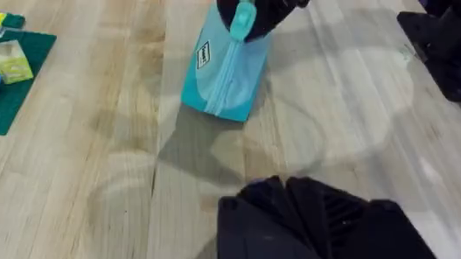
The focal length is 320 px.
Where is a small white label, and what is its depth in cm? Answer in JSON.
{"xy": [203, 52], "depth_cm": 32.9}
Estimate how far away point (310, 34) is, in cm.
47.7
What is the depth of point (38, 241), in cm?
26.0
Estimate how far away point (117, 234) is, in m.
0.271
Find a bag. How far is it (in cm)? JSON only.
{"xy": [220, 87], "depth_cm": 30.3}
